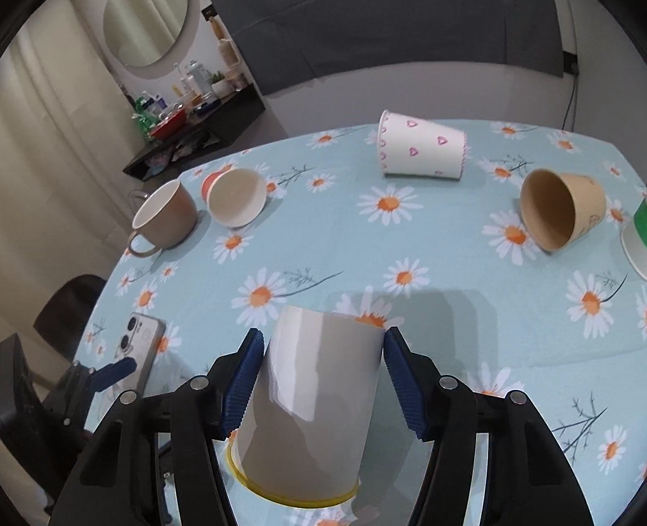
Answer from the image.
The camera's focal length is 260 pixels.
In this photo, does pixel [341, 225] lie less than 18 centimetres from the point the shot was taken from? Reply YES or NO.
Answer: NO
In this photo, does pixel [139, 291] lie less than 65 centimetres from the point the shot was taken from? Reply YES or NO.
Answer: YES
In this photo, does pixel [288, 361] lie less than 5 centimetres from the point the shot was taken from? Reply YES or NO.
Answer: NO
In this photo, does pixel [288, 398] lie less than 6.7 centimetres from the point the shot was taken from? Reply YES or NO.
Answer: NO
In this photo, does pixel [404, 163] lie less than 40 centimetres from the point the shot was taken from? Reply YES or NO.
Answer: YES
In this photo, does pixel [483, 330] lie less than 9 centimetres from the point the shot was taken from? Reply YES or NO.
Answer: NO
